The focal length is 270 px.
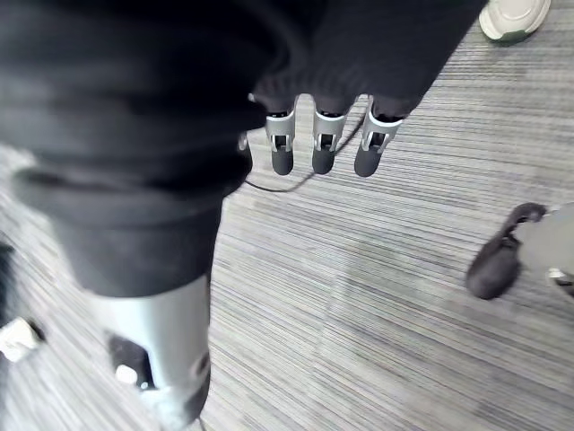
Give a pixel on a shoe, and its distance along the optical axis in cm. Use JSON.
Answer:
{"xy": [511, 18], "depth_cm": 49.6}

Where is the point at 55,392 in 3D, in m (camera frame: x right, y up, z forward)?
(-0.902, -0.671, 1.082)

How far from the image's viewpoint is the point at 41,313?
1.183 m

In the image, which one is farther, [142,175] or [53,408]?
[53,408]

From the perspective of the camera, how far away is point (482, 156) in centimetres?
51.2

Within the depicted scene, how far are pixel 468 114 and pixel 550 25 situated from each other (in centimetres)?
19.7

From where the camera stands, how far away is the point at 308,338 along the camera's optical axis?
0.628 meters

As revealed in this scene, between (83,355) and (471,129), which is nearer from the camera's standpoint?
(471,129)

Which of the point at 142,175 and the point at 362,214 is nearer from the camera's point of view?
the point at 142,175

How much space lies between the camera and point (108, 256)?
0.079 meters

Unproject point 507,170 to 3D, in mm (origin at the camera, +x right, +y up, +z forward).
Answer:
(415, 102, 494)

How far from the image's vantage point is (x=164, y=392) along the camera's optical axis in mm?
145

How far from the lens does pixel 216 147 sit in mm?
66

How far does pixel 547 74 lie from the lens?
47.1cm

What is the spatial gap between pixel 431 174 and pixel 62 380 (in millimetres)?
1456

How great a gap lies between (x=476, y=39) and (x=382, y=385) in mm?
710

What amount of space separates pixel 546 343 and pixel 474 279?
14.3 cm

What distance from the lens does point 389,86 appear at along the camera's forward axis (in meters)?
0.079
